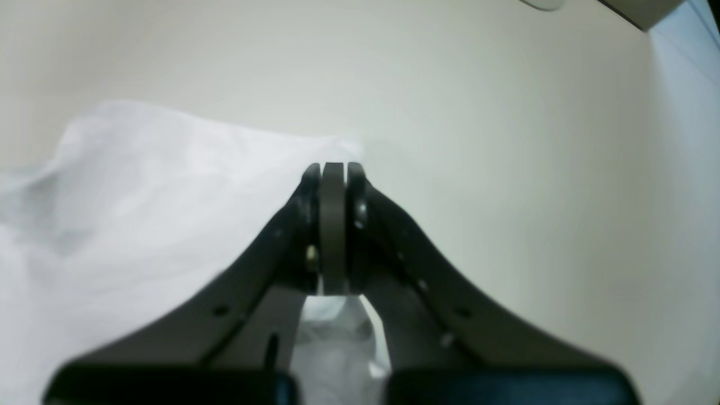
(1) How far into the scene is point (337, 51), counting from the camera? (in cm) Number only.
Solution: 21.0
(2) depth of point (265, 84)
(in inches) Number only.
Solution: 7.5
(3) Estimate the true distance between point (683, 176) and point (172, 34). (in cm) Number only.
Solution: 41.9
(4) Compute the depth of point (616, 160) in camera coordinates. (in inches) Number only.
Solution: 10.0
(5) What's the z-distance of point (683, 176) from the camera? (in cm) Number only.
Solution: 27.2
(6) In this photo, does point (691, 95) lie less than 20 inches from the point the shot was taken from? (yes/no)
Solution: yes
